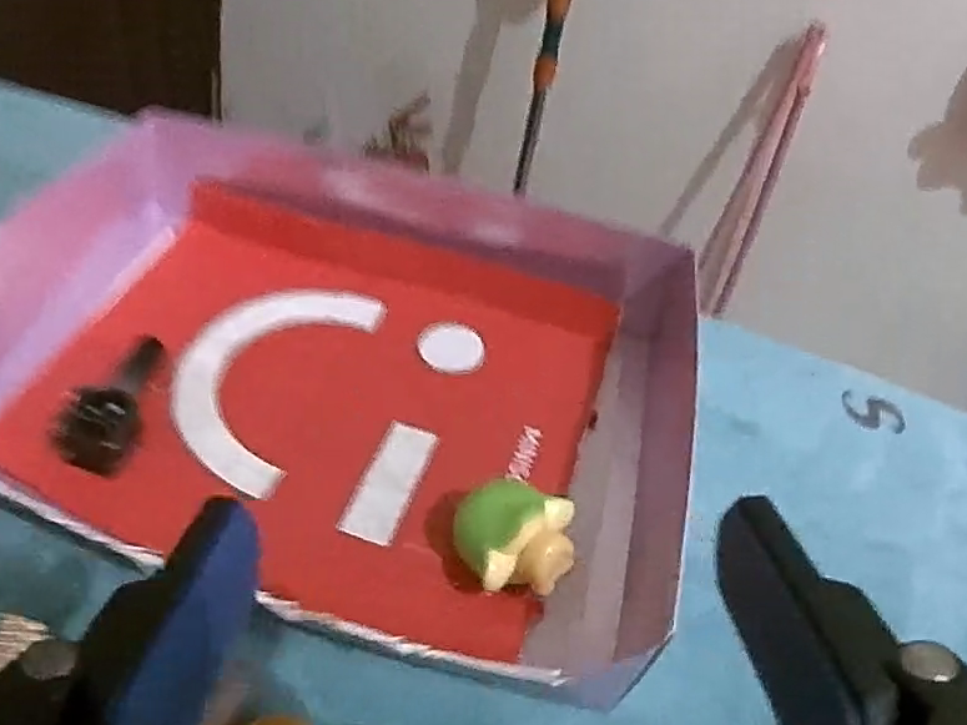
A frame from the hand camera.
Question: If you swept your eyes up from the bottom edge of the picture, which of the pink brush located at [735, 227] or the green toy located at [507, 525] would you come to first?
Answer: the green toy

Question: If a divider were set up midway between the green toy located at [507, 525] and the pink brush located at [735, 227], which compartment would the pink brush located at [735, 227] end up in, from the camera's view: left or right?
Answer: right

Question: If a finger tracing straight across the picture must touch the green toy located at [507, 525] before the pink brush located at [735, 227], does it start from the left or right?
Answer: left

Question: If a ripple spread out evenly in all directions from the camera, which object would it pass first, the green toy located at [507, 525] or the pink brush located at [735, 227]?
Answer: the green toy

